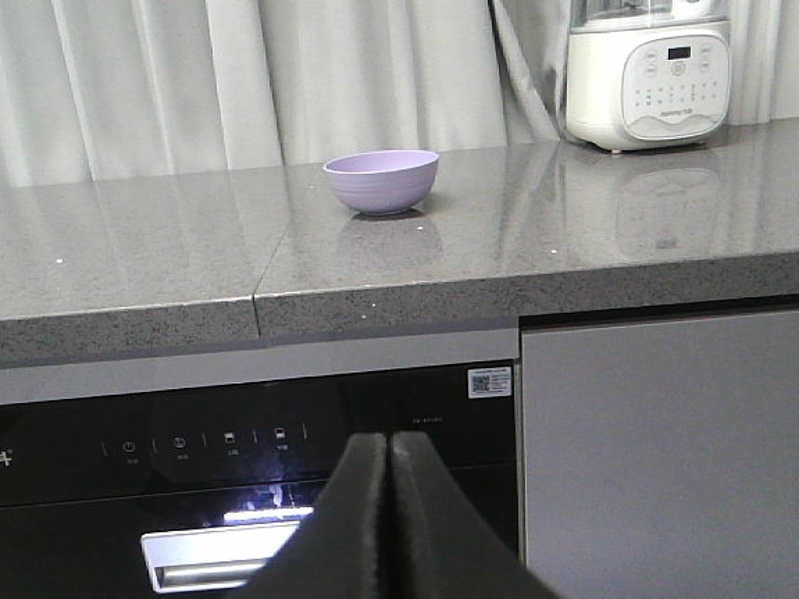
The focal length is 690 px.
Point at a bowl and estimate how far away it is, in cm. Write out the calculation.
Position in the image: (380, 181)
Endpoints: (330, 182), (434, 182)
Apparent span = 434 - 330 = 104 px
Real span ≈ 11.6 cm
Depth = focal length × real span / apparent span = 690 × 11.6 / 104 = 77.0 cm
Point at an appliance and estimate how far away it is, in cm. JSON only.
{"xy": [648, 72], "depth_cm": 92.1}
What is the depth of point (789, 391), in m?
0.632
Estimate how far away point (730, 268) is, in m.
0.574
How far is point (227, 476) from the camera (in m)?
0.670
